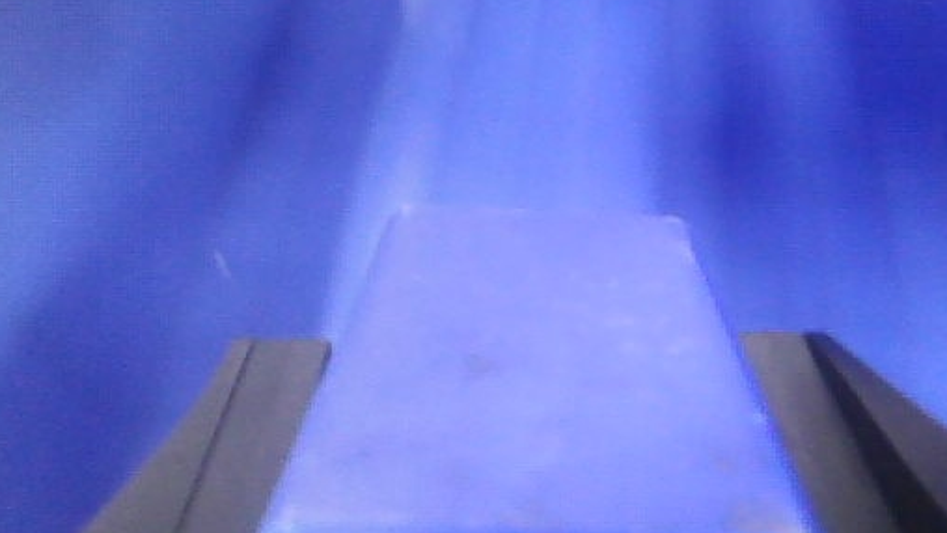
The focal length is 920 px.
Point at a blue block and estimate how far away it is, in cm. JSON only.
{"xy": [539, 444], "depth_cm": 7.5}
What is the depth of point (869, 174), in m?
0.406
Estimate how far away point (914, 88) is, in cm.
43.7
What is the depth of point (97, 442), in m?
0.304
